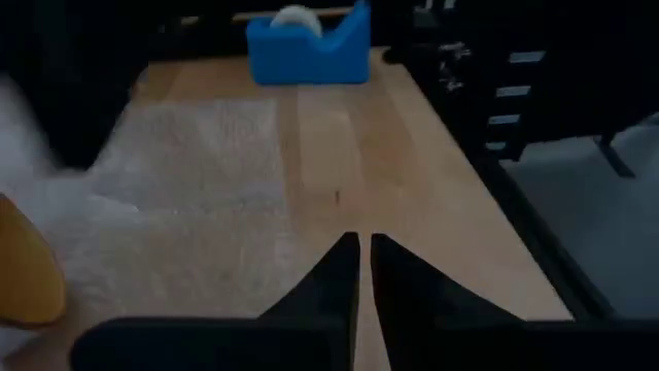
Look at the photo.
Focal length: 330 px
Along the camera's viewing axis, the wrap at (196,176) is 23 cm out.
The camera is separated from pixel (256,98) by 30 cm.
Of pixel (289,249) and pixel (96,202), the camera is farther from pixel (96,202).
The distance between the camera and pixel (530,298) comes out to 15 cm.
Relative to the camera, pixel (365,251) sits at a depth of 10 cm.
Of pixel (443,113) and pixel (452,244), the one with the larger depth is pixel (443,113).
